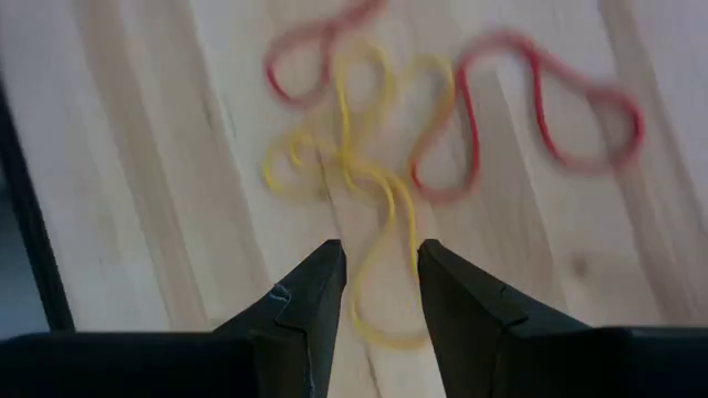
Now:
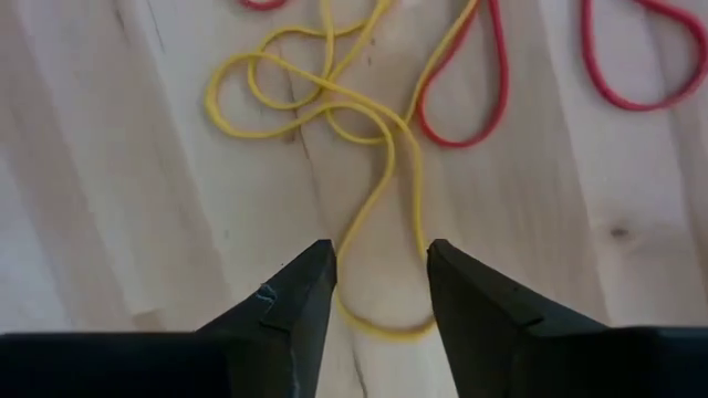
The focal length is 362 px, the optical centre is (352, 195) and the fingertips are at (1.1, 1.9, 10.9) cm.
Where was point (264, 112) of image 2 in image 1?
[302, 174]
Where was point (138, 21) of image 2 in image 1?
[219, 116]
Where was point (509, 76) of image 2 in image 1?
[480, 147]
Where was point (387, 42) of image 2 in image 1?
[389, 125]
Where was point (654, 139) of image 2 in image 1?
[604, 193]
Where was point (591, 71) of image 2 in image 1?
[547, 142]
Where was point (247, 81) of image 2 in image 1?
[289, 153]
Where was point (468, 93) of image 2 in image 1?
[451, 157]
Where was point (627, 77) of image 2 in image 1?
[579, 145]
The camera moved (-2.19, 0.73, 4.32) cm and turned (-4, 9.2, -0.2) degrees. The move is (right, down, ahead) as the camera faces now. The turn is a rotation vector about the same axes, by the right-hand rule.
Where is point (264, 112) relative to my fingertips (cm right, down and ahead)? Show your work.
Match in image 1: (302, 174)
Lens distortion: small
Without the rotation = (302, 174) rotated by (4, -9.2, 0.2) degrees = (240, 147)
Parallax in y = 147 - 112 = 35 px
Pixels from centre = 147 - 195 = -48 px
Depth = (focal length * move down - pixels from centre * move ahead) / parallax = (362 * 0.73 - (-48) * 4.32) / 35 = (264.26 - (-207.36)) / 35 = 471.62 / 35 = 13.5 cm
Right of the camera = (x - centre x) * depth / focal length = (264 - 352) * 13.5 / 362 = -3.3 cm
Down from the camera = (y - centre y) * depth / focal length = (112 - 195) * 13.5 / 362 = -3.1 cm
Offset = (right, down, depth) - fingertips = (-3.3, -3.1, 13.5) - (1.1, 1.9, 10.9) = (-4.4, -5.0, 2.6) cm
Between the fingers? no
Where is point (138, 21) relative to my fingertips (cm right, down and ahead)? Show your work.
Match in image 1: (219, 116)
Lens distortion: small
Without the rotation = (219, 116) rotated by (4, -9.2, 0.2) degrees = (145, 81)
Parallax in y = 81 - 21 = 60 px
Pixels from centre = 81 - 195 = -114 px
Depth = (focal length * move down - pixels from centre * move ahead) / parallax = (362 * 0.73 - (-114) * 4.32) / 60 = (264.26 - (-492.48)) / 60 = 756.74 / 60 = 12.6 cm
Right of the camera = (x - centre x) * depth / focal length = (138 - 352) * 12.6 / 362 = -7.4 cm
Down from the camera = (y - centre y) * depth / focal length = (21 - 195) * 12.6 / 362 = -6.1 cm
Offset = (right, down, depth) - fingertips = (-7.4, -6.1, 12.6) - (1.1, 1.9, 10.9) = (-8.5, -8.0, 1.7) cm
Between the fingers? no
